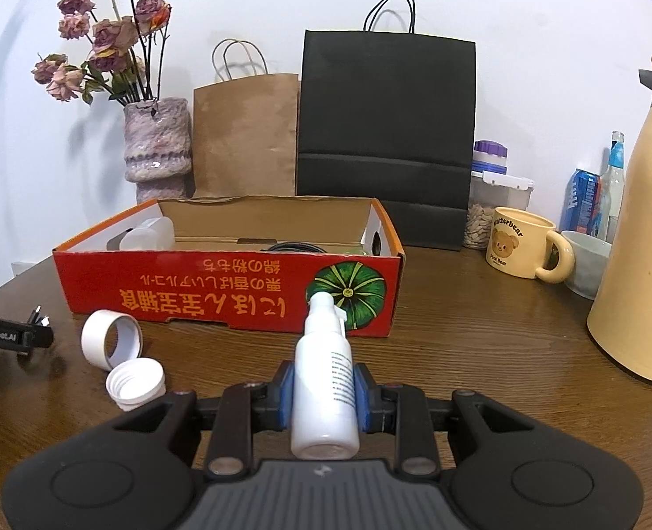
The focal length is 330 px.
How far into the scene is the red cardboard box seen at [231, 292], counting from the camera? Roughly 24.5 cm.
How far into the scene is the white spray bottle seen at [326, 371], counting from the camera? Roughly 12.0 cm.
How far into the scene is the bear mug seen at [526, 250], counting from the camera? Roughly 37.3 cm.
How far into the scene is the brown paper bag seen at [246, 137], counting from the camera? Roughly 51.1 cm.
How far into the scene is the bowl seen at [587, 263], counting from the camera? Roughly 31.6 cm.
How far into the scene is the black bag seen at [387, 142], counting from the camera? Roughly 43.9 cm.
